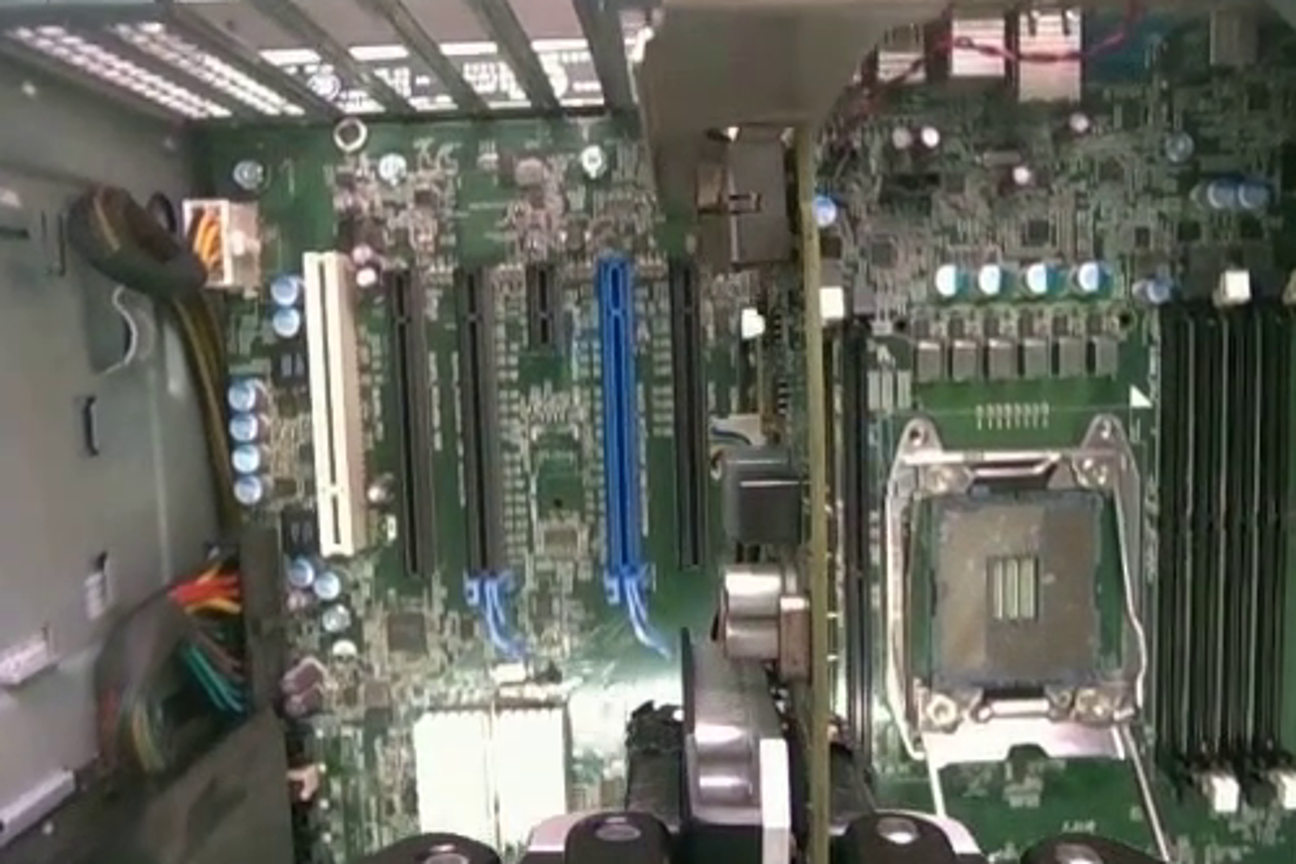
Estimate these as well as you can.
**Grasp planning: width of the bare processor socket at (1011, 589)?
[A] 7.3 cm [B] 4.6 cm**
A

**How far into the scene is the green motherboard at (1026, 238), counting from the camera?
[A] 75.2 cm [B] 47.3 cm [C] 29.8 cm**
C

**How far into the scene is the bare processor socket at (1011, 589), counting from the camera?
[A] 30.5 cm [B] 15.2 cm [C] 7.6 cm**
A

